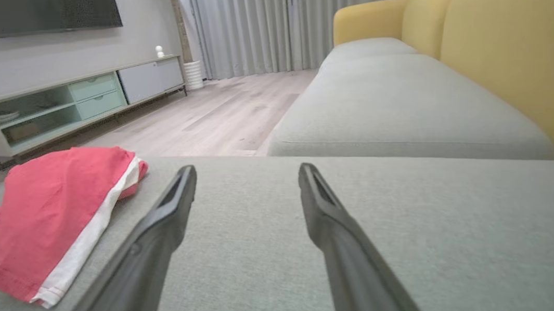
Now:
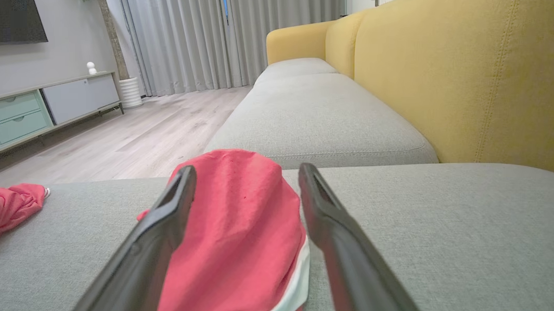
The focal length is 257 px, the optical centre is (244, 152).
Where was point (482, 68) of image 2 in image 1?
out of view
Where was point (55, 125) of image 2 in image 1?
[128, 104]
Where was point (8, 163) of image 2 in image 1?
[89, 137]
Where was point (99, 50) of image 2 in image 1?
[166, 34]
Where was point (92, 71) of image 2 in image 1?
[160, 54]
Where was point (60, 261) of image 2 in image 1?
hidden
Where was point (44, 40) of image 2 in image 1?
[120, 25]
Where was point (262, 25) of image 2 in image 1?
[329, 3]
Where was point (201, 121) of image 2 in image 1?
[261, 104]
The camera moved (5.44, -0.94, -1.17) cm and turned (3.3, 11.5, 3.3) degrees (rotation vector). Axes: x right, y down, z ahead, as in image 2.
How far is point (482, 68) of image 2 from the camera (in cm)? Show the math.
Same point in image 1: out of view, so can't triangulate
Depth by eye ~ 44.4 cm
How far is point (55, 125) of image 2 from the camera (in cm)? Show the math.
Same point in image 1: (128, 104)
Lens distortion: small
Corrected for the turn = (128, 104) rotated by (-3.3, -11.5, -3.3) degrees = (58, 123)
Parallax in x = 58 - 55 = 3 px, too small to triangulate
Depth by eye ~ 211.7 cm
